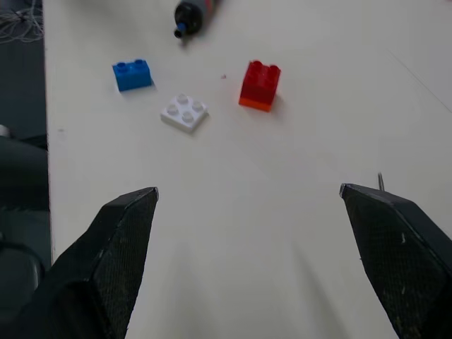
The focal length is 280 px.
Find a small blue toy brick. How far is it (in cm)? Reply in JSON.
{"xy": [132, 75], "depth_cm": 25.8}
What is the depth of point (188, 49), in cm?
31.9
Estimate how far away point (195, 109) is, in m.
0.26
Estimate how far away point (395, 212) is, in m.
0.07
